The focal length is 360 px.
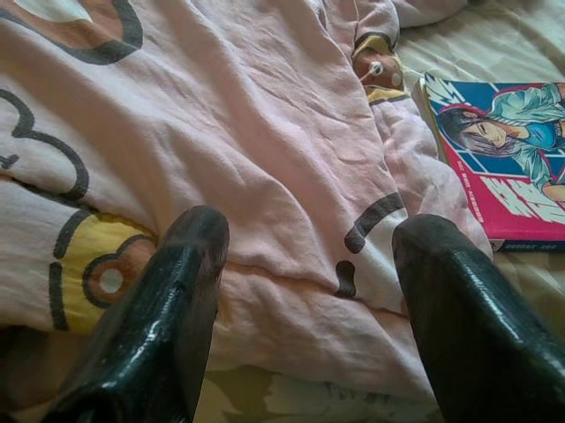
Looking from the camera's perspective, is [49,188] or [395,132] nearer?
[49,188]

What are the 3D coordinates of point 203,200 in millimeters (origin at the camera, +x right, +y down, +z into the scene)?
(-40, -5, 172)

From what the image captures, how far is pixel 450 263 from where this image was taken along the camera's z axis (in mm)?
70

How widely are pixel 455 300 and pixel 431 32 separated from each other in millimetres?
371

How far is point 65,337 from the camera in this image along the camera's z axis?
0.146 meters

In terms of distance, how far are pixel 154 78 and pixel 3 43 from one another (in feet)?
0.208

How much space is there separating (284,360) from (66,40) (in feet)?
0.628

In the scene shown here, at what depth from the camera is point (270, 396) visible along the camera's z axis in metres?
0.193

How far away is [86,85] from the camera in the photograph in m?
0.159

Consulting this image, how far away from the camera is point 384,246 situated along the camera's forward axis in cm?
19.7

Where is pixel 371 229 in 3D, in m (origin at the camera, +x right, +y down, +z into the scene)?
(0.048, 0.010, 0.200)

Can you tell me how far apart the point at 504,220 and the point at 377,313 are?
0.109 m

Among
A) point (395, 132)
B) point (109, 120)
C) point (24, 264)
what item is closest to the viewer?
point (24, 264)

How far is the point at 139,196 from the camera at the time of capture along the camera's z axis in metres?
0.158

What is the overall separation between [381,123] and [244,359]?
174mm

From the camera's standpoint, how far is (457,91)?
293 mm

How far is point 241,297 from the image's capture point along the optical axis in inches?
6.87

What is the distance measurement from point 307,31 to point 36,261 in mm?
223

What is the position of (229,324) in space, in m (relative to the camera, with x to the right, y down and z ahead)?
(-0.027, 0.056, 0.174)

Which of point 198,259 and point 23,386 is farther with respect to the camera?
point 23,386

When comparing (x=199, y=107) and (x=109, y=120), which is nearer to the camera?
(x=109, y=120)

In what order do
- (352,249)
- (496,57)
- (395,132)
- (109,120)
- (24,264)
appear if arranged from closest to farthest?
1. (24,264)
2. (109,120)
3. (352,249)
4. (395,132)
5. (496,57)

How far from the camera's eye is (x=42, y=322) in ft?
0.429
